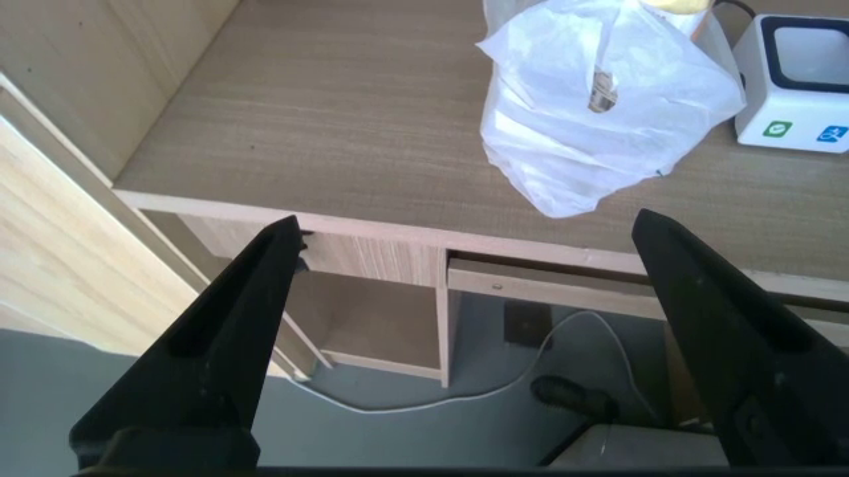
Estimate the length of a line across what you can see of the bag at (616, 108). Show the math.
Actual span ≈ 18.8 cm
Edges: (484, 108), (740, 108)
Span in the image = 740 - 484 = 256 px
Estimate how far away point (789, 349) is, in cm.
8.1
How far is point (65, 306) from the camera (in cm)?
70.3
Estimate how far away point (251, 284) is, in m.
0.100
